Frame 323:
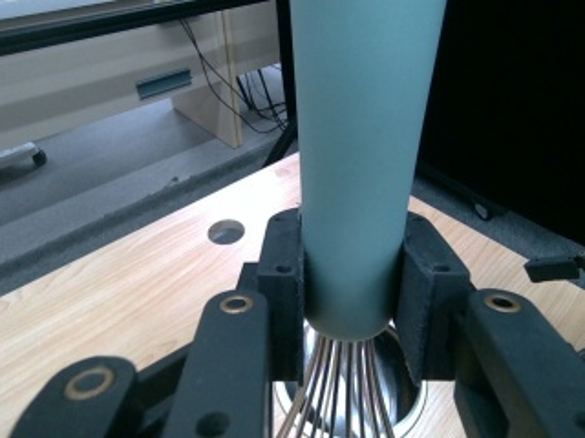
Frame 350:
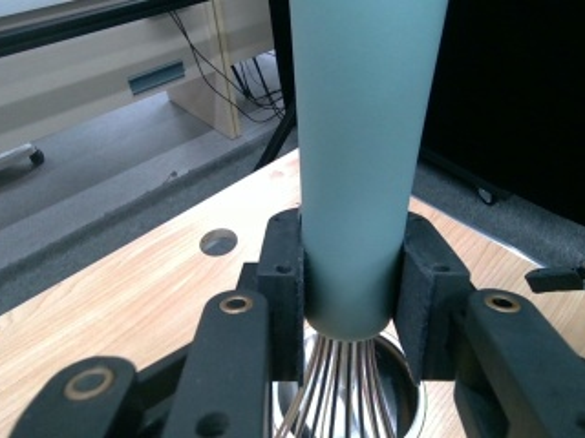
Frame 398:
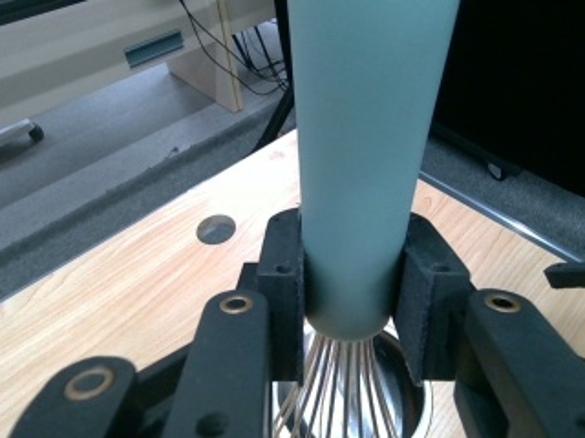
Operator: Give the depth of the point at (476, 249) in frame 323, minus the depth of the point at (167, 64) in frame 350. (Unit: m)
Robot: -0.891m
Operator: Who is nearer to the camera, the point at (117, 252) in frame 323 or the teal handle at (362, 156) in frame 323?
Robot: The teal handle at (362, 156) in frame 323
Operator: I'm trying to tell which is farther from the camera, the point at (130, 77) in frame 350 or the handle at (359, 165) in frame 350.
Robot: The point at (130, 77) in frame 350
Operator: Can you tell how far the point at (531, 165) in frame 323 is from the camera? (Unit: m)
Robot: Around 1.185m
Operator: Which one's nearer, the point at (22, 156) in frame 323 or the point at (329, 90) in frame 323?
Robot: The point at (329, 90) in frame 323
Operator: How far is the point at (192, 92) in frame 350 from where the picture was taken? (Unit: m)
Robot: Around 1.787m
